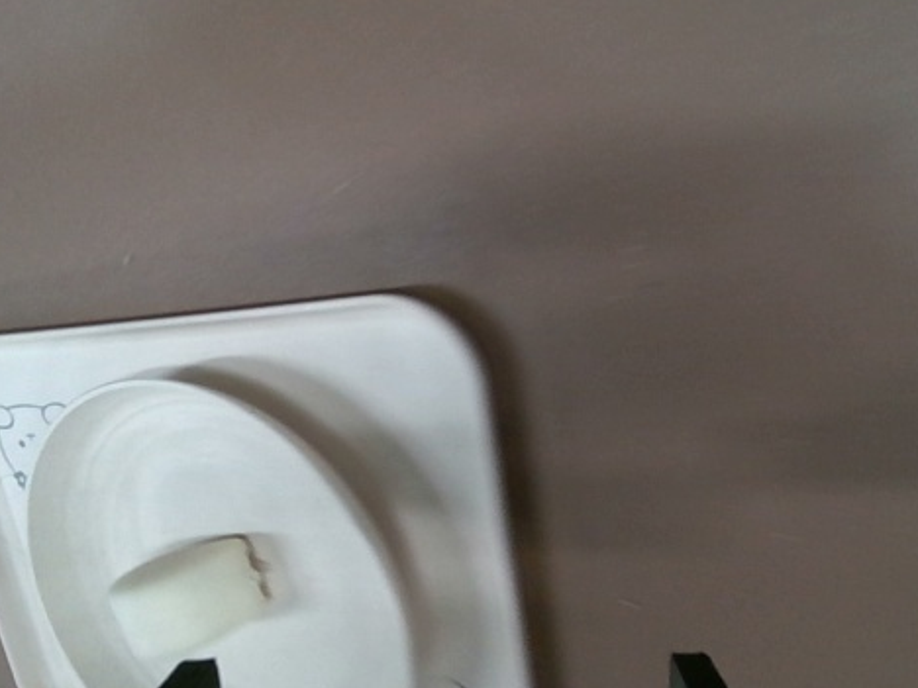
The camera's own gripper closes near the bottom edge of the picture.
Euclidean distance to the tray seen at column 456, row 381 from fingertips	0.122 meters
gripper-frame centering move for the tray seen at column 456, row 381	0.003 meters left / 0.052 meters up
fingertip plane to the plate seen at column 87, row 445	0.198 meters
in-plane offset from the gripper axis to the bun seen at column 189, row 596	0.122 meters left / 0.048 meters down
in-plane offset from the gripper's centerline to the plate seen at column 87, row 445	0.182 meters left / 0.012 meters up
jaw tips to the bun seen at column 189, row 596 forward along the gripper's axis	0.162 meters
